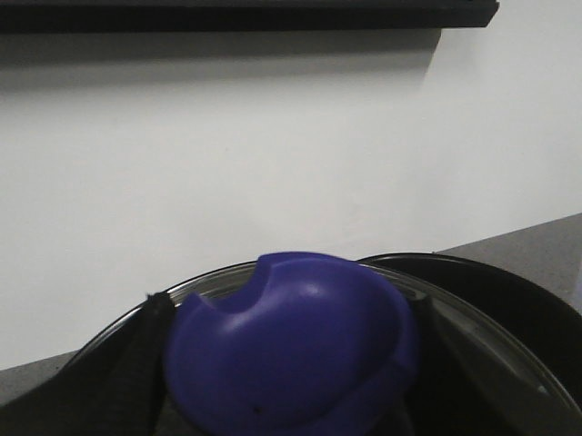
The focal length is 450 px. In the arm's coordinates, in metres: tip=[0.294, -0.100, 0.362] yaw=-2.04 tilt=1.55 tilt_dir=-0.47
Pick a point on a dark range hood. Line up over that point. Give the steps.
Dark range hood: at (21, 15)
Spot straight below the gripper: (290, 327)
Error right in the image ≈ -0.171 m
Error up in the image ≈ 0.227 m
Image right, in the arm's axes = (cos(yaw), sin(yaw)) = (cos(-2.04), sin(-2.04)) = (-0.452, -0.892)
Image up, in the arm's axes = (-sin(yaw), cos(yaw)) = (0.892, -0.452)
Move = error right * image right + error up * image up = -0.171 * (-0.452, -0.892) + 0.227 * (0.892, -0.452) = (0.280, 0.050) m
Target = tip + move = (0.294, -0.100) + (0.280, 0.050) = (0.574, -0.050) m
Distance to move = sqrt(0.280^2 + 0.050^2) = 0.284 m
Lined up before moving (within 0.02 m)? 0.284 >= 0.02, so no
